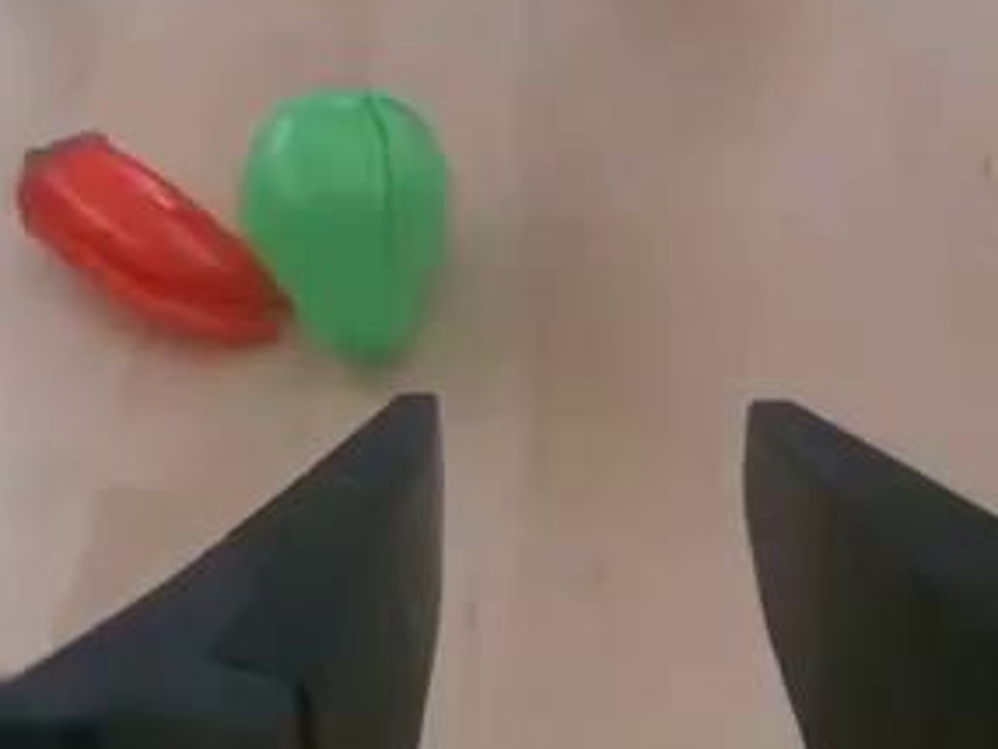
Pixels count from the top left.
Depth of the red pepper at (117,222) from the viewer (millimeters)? 279 millimeters
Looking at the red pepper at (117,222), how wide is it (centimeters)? 3.0 centimeters
